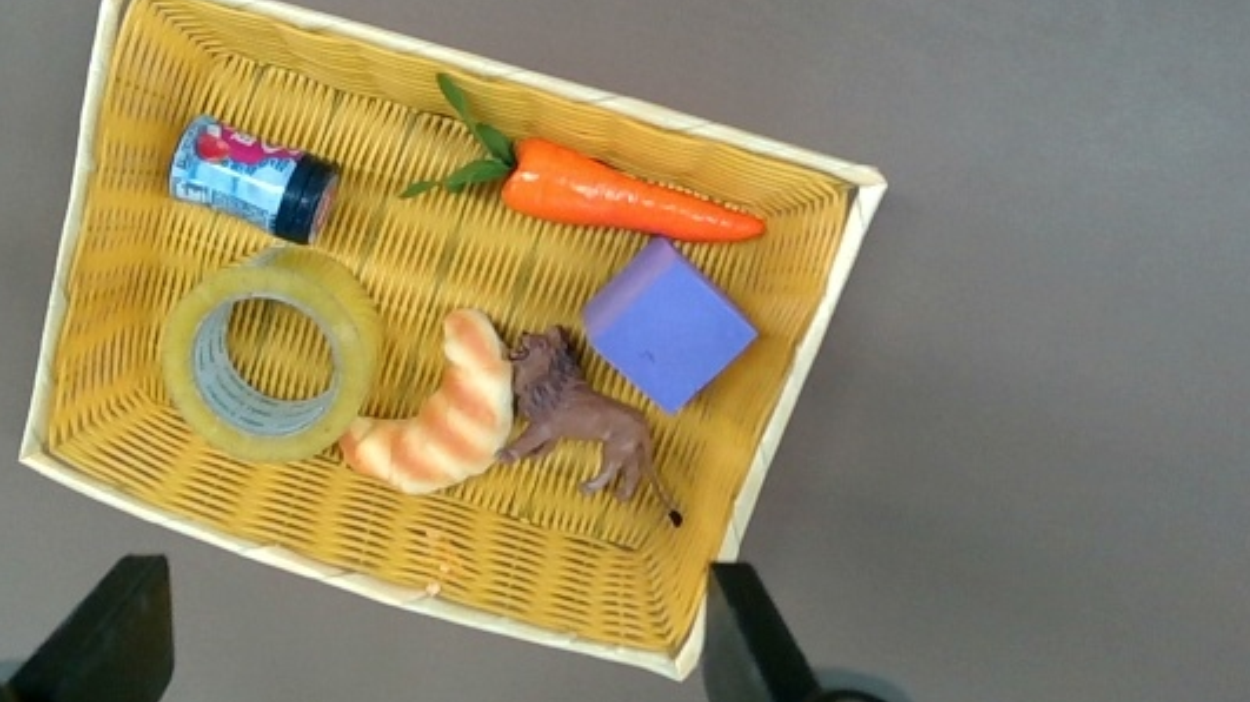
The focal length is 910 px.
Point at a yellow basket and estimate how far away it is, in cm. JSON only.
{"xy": [519, 554], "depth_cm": 52.5}
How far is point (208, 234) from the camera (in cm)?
52.6
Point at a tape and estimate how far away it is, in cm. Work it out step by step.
Location: (253, 425)
Edges: (177, 407), (374, 308)
Span in the image = √((374 - 177)² + (407 - 308)²) = 220 px
Real span ≈ 11.9 cm
Distance from the camera = focal length · real span / span in the image = 910 · 11.9 / 220 = 49.2 cm
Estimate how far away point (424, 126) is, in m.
0.503
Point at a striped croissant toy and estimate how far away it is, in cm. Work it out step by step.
Location: (420, 453)
Edges: (389, 481), (505, 348)
Span in the image = √((505 - 389)² + (481 - 348)²) = 176 px
Real span ≈ 10.1 cm
Distance from the camera = focal length · real span / span in the image = 910 · 10.1 / 176 = 52.2 cm
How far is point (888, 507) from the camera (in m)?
0.530
